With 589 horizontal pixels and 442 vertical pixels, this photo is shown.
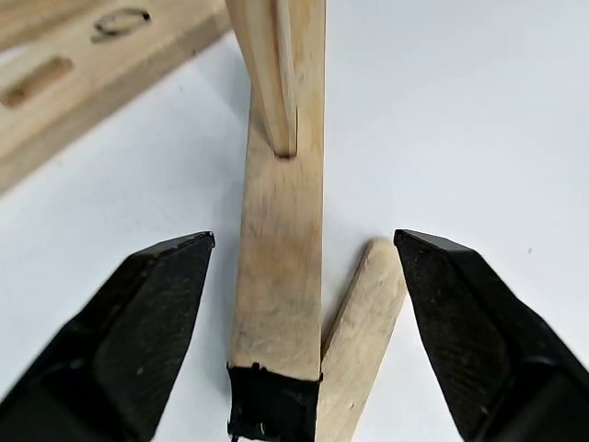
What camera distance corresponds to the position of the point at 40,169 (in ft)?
0.453

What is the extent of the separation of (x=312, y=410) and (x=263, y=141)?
0.353 feet

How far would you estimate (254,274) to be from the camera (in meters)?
0.109

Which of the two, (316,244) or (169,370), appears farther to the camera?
(316,244)

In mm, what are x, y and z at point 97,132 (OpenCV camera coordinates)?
(-107, -51, 147)

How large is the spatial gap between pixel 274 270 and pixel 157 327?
0.165 ft

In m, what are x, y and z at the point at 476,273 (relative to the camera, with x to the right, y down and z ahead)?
(0.039, 0.010, 0.063)

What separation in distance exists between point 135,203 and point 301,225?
8.7 centimetres

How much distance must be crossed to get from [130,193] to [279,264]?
8.9 centimetres

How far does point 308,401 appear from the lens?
9.9 cm

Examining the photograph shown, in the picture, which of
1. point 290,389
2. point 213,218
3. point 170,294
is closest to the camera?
point 170,294

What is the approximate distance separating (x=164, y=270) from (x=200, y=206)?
7.9 cm

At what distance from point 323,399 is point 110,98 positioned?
0.177 metres

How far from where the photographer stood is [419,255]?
84mm

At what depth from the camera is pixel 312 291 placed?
0.110 meters

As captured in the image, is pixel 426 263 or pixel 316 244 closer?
pixel 426 263

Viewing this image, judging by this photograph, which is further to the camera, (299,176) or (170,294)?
(299,176)

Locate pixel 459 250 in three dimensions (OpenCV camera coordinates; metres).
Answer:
(0.039, 0.005, 0.070)

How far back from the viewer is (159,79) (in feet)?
0.519

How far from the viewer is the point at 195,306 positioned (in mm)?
88

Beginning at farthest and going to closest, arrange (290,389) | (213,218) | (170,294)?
1. (213,218)
2. (290,389)
3. (170,294)

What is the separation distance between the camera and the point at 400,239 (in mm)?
98

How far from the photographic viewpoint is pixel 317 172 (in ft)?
0.403
